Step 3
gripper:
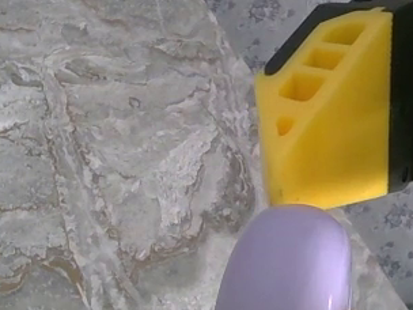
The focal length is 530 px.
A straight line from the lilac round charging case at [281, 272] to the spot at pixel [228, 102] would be 543 mm long.
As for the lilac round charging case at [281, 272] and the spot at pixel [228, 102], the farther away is the spot at pixel [228, 102].
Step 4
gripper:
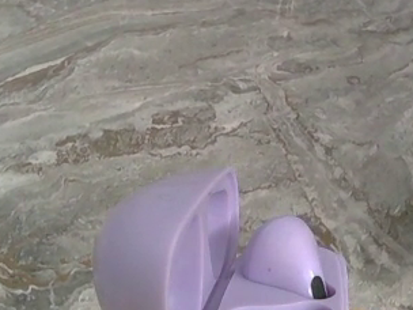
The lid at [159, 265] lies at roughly 68 mm from the camera.
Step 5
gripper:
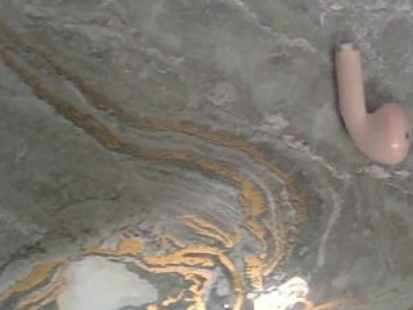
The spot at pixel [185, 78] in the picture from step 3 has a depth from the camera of 577 mm.
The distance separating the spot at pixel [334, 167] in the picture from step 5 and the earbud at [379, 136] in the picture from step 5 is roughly 15 mm.
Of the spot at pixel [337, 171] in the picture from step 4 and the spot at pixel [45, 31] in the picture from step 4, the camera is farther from the spot at pixel [45, 31] in the picture from step 4.
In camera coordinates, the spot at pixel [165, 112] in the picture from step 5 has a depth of 127 mm.
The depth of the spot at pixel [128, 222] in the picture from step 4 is 74 mm.
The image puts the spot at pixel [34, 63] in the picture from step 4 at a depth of 428 mm.
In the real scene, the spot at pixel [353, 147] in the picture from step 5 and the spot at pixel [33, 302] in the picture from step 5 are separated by 90 mm, point to point.
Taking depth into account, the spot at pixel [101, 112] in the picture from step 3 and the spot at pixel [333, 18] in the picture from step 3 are 337 mm apart.
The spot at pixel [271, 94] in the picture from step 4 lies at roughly 438 mm from the camera.
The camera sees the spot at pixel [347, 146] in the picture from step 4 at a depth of 407 mm.
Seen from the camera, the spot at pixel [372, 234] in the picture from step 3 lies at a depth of 746 mm.
